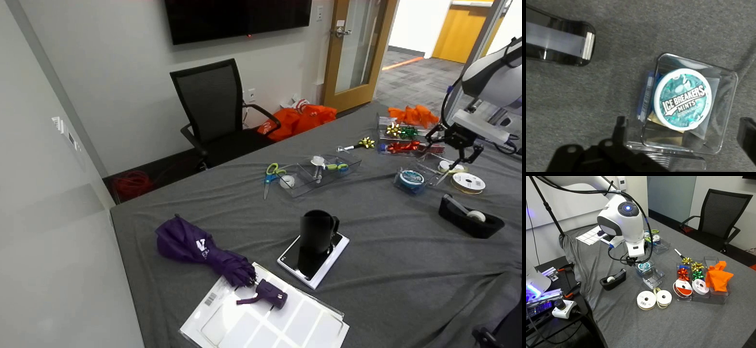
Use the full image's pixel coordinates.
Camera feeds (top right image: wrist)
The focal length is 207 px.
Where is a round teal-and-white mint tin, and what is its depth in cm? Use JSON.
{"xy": [683, 99], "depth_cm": 23.5}
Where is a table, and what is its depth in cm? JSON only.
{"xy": [550, 93], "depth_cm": 25.9}
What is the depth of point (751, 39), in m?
0.314
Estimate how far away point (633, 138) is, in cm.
29.0
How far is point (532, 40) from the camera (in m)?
0.196
